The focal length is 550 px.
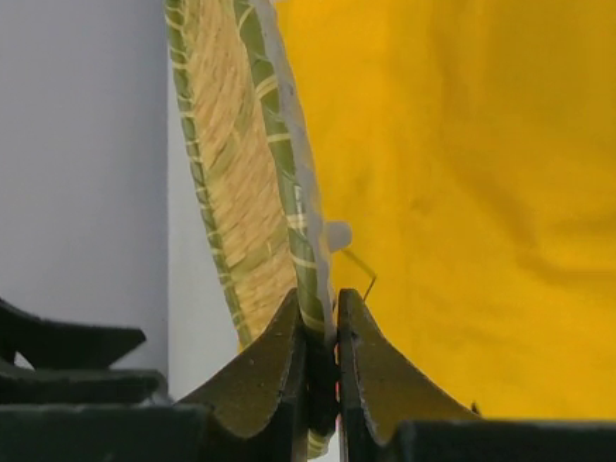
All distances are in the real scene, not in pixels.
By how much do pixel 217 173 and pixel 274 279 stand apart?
55 millimetres

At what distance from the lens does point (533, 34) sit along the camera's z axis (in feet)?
1.04

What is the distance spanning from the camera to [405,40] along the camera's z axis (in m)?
0.40

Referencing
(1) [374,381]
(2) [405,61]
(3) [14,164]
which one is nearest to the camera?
(1) [374,381]

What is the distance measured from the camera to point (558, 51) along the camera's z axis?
306 millimetres

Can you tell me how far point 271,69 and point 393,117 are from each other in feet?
1.02

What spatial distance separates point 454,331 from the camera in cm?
38.4

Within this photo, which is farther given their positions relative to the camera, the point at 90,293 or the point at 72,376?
the point at 90,293

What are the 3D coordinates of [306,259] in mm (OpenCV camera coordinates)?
(0, 6, 116)

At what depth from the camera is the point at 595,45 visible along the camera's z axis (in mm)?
289

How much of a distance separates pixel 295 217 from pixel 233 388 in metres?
0.04

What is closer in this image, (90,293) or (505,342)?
(505,342)

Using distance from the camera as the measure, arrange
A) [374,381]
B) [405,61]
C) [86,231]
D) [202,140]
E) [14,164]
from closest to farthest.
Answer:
[374,381], [202,140], [405,61], [14,164], [86,231]

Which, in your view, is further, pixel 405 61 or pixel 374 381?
pixel 405 61

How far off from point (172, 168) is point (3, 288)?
0.917ft

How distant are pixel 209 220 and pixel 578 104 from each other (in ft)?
0.70

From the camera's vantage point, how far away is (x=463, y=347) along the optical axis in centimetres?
37.9

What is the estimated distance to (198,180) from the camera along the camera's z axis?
240 millimetres

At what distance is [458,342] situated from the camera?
0.38m

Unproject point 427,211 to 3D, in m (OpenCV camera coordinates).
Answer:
(0.087, -0.014, 0.394)

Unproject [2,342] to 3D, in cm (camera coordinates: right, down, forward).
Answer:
(-22.3, 8.2, 41.5)

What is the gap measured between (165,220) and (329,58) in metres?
0.50

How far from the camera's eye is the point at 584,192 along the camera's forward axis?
0.30m
